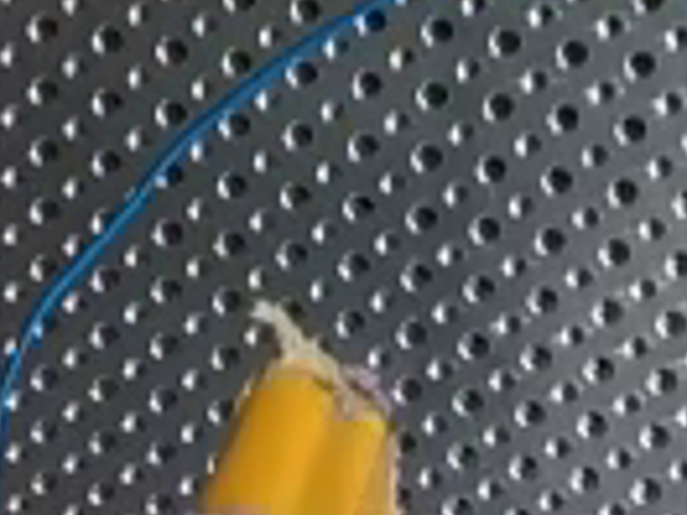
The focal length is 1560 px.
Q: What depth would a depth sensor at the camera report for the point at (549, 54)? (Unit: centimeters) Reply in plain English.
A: Roughly 44.7 centimeters.
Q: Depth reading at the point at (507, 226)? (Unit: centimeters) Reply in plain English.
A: Maybe 47.2 centimeters.
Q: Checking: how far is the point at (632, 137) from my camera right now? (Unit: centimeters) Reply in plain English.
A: 45.0 centimeters.
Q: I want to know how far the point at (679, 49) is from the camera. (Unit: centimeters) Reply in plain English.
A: Maybe 43.4 centimeters.
